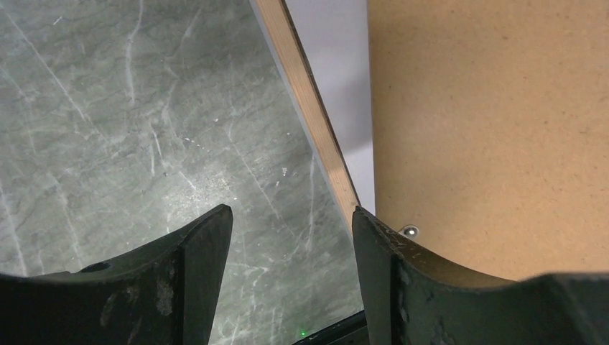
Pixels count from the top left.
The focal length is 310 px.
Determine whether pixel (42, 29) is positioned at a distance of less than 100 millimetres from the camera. no
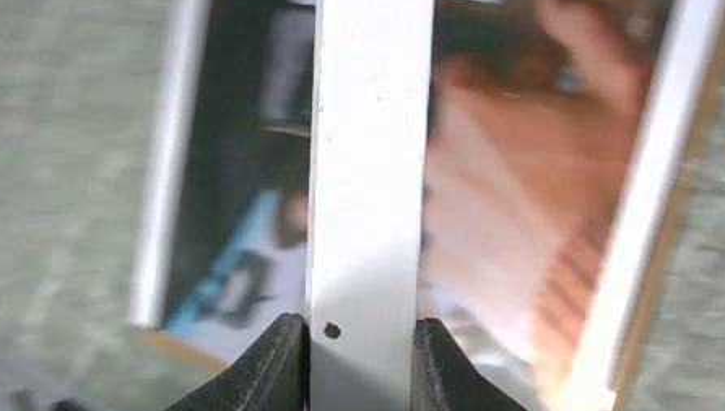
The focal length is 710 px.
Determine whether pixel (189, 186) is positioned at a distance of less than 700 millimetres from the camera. yes
